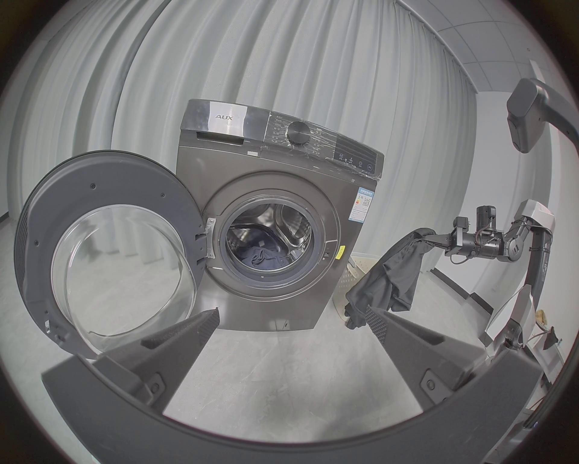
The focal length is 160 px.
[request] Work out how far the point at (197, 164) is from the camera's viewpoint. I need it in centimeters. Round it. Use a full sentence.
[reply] Along the camera's viewing axis, the point at (197, 164) is 35 cm out.
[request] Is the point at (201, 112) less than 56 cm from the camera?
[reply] Yes.
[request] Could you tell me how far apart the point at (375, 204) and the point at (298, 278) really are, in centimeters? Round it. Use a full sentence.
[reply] The point at (375, 204) and the point at (298, 278) sit about 92 cm from each other.
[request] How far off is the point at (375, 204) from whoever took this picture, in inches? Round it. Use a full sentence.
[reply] The camera is separated from the point at (375, 204) by 44 in.
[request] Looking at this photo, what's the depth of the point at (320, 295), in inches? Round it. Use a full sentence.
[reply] From where the picture was taken, the point at (320, 295) is about 24 in away.
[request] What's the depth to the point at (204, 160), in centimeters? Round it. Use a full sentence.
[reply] The z-distance from the camera to the point at (204, 160) is 35 cm.
